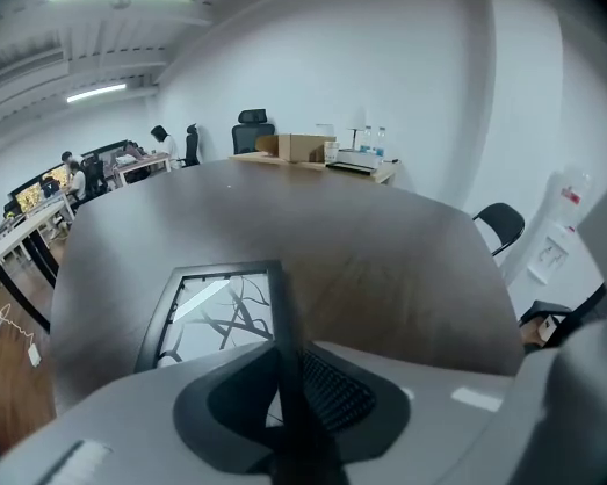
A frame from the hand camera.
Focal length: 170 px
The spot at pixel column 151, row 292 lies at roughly 120 mm from the camera.
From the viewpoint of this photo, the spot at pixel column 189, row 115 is 2213 mm away.
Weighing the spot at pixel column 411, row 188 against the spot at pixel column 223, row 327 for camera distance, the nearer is the spot at pixel column 223, row 327.
